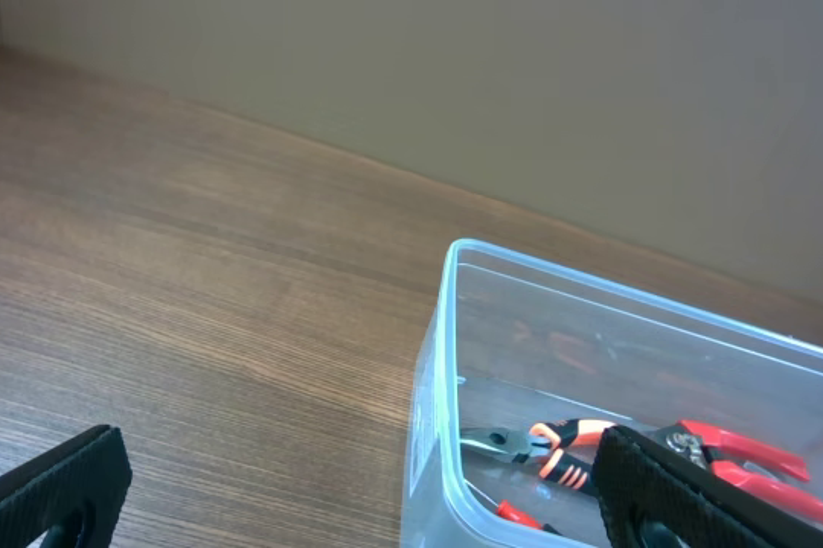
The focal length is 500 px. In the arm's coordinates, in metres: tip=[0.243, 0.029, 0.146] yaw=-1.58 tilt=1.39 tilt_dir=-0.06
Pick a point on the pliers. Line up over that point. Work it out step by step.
Pliers: pixel (704, 442)
Where the gripper would land: below the picture
Gap right in the picture ≈ 0.277 m
Gap up in the picture ≈ 0.145 m
Picture right, in the arm's axes = (cos(yaw), sin(yaw)) = (cos(-1.58), sin(-1.58)) = (-0.009, -1.000)
Picture up, in the arm's axes = (-sin(yaw), cos(yaw)) = (1.000, -0.009)
Move = gap right × picture right + gap up × picture up = 0.277 × (-0.009, -1.000) + 0.145 × (1.000, -0.009) = (0.143, -0.278) m
Goal = tip + move = (0.243, 0.029) + (0.143, -0.278) = (0.386, -0.249) m
Distance to move = √(0.143² + (-0.278)²) = 0.313 m
Already lined up (within 0.02 m)? 0.313 ≥ 0.02, so no
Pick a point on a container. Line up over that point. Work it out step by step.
Container: pixel (555, 344)
Where the gripper would land: below the picture
Gap right in the picture ≈ 0.166 m
Gap up in the picture ≈ 0.188 m
Picture right, in the arm's axes = (cos(yaw), sin(yaw)) = (cos(-1.58), sin(-1.58)) = (-0.009, -1.000)
Picture up, in the arm's axes = (-sin(yaw), cos(yaw)) = (1.000, -0.009)
Move = gap right × picture right + gap up × picture up = 0.166 × (-0.009, -1.000) + 0.188 × (1.000, -0.009) = (0.187, -0.168) m
Goal = tip + move = (0.243, 0.029) + (0.187, -0.168) = (0.430, -0.139) m
Distance to move = √(0.187² + (-0.168)²) = 0.251 m
Already lined up (within 0.02 m)? 0.251 ≥ 0.02, so no
